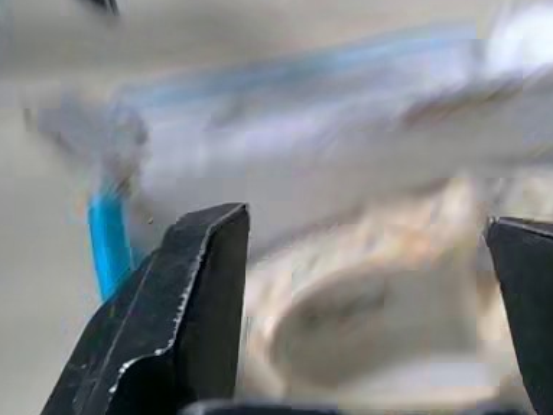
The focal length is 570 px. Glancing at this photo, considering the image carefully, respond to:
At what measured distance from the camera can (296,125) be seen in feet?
0.61

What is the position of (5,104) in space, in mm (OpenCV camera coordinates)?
(-150, -57, 330)

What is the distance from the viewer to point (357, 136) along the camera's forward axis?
0.641 feet

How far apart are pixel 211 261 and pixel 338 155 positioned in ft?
0.43

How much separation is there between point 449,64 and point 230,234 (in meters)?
0.14

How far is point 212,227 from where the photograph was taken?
8.0 centimetres

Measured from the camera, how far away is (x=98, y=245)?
6.33 inches

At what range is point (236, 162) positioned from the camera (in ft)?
0.63

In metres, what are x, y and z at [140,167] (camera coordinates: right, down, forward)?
(-0.042, -0.013, 0.182)

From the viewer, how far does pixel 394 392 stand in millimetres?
196

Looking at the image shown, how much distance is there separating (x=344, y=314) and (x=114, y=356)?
0.13 metres

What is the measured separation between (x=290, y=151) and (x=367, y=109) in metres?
0.03

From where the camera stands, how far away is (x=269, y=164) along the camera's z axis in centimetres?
19.5

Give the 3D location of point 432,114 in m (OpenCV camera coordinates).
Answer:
(0.055, -0.032, 0.196)

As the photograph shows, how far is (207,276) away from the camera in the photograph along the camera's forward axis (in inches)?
2.81

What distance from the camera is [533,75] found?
0.633ft

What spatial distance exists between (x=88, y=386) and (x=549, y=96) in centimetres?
19.4

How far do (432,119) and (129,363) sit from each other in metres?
0.16
